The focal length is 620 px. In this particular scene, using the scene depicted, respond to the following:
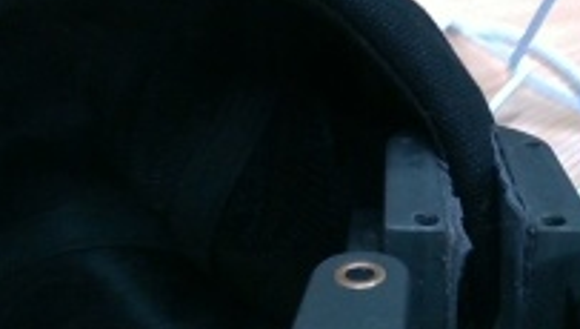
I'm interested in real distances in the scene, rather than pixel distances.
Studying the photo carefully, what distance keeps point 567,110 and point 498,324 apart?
0.301 meters

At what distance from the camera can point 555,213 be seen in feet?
0.244

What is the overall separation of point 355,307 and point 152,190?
0.125 m

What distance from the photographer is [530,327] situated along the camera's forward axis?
0.075 m

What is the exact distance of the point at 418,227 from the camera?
75 mm

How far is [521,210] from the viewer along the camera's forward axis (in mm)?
76

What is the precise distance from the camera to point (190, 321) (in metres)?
0.181

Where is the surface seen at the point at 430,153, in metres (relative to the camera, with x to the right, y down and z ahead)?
(0.022, -0.002, 0.094)

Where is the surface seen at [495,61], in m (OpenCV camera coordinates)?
(0.124, -0.062, 0.360)

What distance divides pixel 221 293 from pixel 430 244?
119 millimetres

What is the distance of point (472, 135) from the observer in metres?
0.090

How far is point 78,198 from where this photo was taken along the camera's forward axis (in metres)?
0.185

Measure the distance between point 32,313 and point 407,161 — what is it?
12.8 centimetres

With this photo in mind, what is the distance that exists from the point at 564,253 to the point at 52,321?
14.8cm

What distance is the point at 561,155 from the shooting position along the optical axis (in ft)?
1.053

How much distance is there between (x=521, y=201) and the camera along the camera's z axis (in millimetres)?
78

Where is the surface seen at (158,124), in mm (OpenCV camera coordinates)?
(-34, -11, 172)
